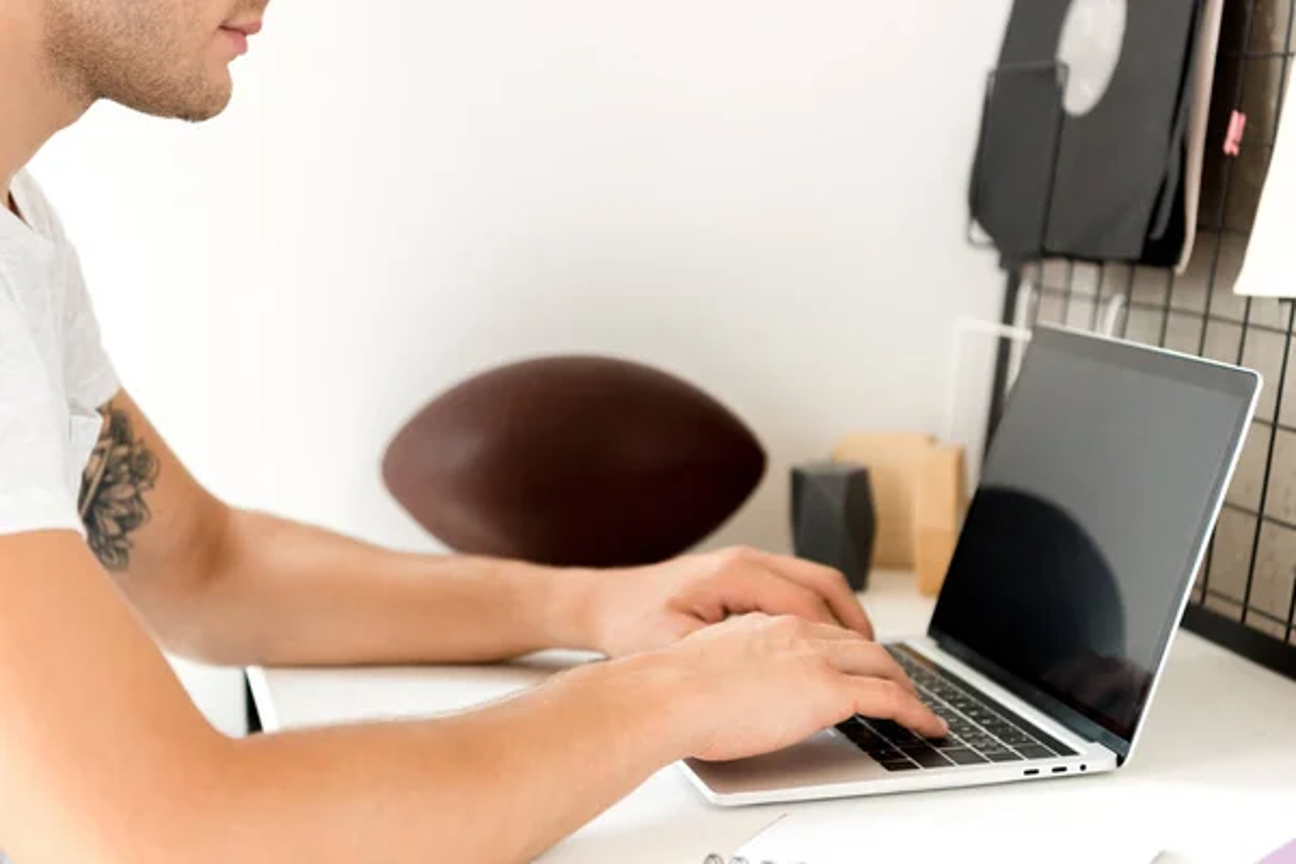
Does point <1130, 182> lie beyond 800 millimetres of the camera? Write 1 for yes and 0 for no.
1
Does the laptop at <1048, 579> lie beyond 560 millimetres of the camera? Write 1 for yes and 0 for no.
1
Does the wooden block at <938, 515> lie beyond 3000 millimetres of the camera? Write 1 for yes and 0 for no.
0
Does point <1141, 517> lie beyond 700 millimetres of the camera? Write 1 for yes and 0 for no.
1
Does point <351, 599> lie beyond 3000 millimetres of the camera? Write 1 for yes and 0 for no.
0
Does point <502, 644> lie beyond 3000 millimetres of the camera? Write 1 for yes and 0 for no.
0
